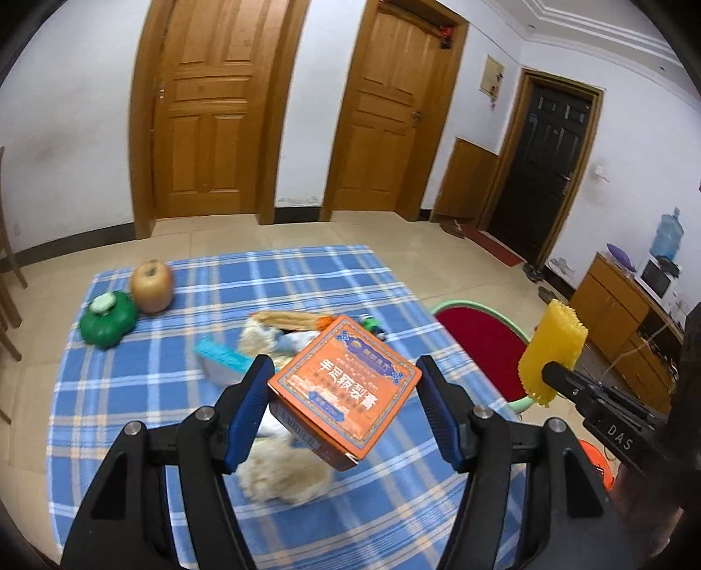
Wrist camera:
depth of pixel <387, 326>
approximately 37.1 cm

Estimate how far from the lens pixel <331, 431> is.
approximately 8.2 cm

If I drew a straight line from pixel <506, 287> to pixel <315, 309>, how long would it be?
approximately 187.1 cm

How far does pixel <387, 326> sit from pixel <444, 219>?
approximately 251.7 cm

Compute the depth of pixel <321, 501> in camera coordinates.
approximately 17.4 cm

